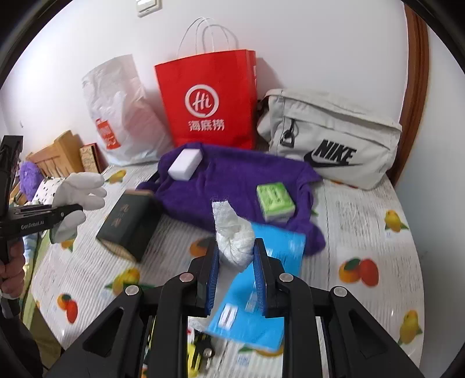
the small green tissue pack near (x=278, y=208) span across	57 mm
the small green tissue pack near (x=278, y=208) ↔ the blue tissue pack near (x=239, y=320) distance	194 mm
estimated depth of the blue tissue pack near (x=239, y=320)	155 mm
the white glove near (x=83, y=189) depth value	172 mm
